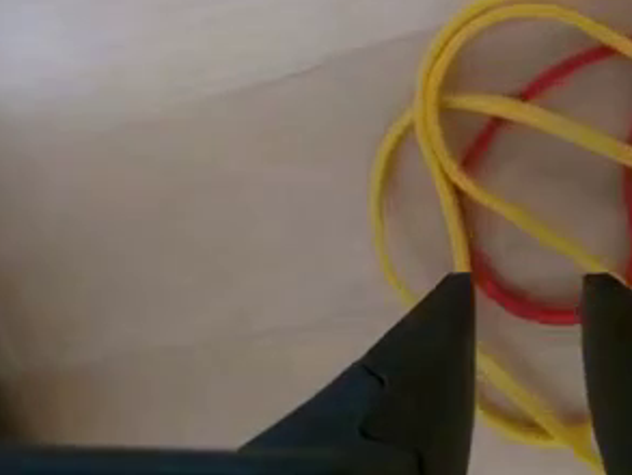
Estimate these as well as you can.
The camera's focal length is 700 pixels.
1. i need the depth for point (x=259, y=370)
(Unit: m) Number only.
0.148
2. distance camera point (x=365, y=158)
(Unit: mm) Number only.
121
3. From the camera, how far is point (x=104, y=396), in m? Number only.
0.168
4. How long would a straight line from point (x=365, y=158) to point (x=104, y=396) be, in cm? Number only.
8.7
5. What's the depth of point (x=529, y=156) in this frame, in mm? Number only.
109
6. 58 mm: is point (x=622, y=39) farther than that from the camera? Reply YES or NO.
YES
